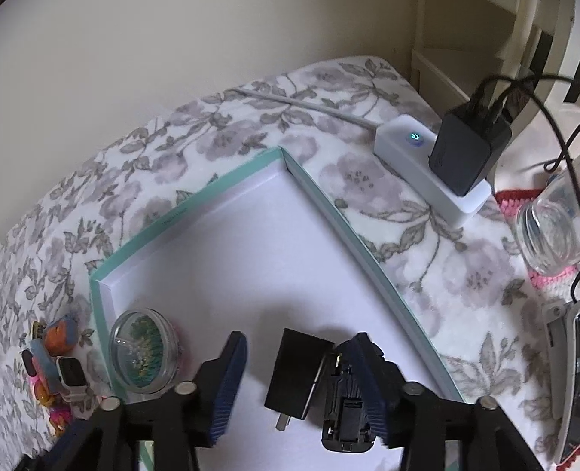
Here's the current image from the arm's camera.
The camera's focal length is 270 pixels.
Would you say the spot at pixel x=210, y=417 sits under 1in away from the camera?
No
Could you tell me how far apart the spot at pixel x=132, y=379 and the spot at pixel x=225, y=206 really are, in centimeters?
That's roughly 17.2cm.
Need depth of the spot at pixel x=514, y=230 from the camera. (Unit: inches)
Roughly 7.4in from the viewpoint.
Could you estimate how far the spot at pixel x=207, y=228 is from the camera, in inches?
Approximately 9.3in.
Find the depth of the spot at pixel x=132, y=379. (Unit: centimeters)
About 15.6cm from the camera.
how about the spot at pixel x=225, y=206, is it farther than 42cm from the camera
No
